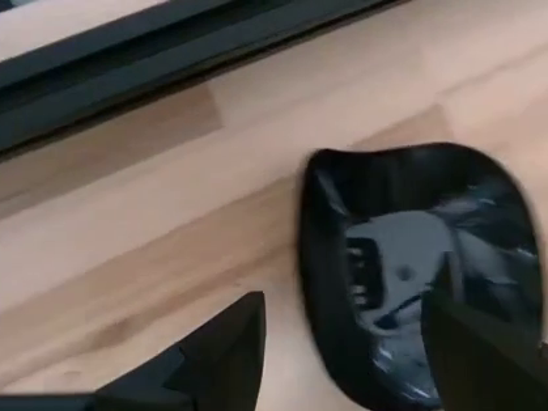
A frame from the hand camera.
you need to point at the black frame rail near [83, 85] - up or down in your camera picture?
up
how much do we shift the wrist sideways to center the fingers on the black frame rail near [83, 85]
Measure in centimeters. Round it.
left 8 centimeters
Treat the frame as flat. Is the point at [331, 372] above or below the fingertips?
below
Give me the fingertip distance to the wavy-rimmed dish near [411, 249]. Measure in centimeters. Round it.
roughly 4 centimeters
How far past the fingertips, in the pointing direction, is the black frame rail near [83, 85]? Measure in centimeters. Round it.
roughly 3 centimeters
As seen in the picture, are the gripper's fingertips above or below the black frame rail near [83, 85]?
below
